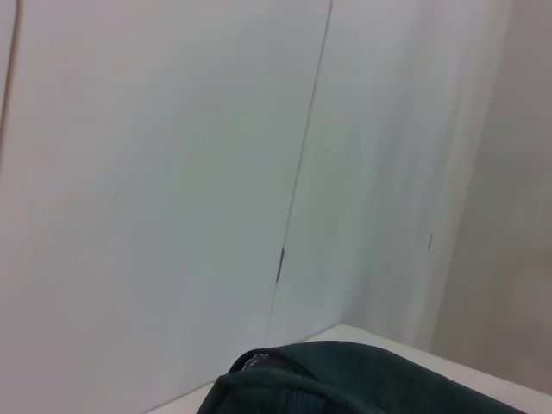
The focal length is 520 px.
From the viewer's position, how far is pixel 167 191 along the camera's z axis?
0.42 m

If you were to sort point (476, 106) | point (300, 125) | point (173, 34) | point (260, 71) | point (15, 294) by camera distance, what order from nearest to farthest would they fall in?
1. point (15, 294)
2. point (173, 34)
3. point (260, 71)
4. point (300, 125)
5. point (476, 106)

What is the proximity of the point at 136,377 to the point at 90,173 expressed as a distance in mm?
187

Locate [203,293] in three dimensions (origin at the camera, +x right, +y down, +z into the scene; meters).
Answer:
(-0.063, 0.081, 0.502)

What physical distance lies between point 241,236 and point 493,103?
1.19 m

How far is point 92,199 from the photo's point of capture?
36.3cm

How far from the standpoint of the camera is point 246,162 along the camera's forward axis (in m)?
0.51

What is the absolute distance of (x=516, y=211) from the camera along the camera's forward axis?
1.45 metres

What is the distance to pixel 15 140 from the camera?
1.000 feet

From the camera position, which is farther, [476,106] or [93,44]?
[476,106]

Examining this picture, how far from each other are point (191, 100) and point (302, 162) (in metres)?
0.21

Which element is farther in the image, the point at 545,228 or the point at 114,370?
the point at 545,228

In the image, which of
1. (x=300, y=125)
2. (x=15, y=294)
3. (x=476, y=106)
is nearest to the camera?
(x=15, y=294)

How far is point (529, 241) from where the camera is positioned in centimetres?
143.7

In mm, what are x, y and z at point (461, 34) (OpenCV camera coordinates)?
(379, -349, 1055)

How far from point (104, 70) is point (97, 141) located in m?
0.05

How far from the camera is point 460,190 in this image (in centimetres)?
139.8

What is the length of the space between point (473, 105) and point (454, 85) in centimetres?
23.4

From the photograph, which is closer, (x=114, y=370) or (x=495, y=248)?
(x=114, y=370)

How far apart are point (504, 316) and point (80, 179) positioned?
1393mm

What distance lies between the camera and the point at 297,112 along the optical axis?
0.57m

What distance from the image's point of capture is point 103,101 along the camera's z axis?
0.35 meters

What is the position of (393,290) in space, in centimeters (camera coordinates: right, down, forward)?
(24.9, 16.3, 106.3)
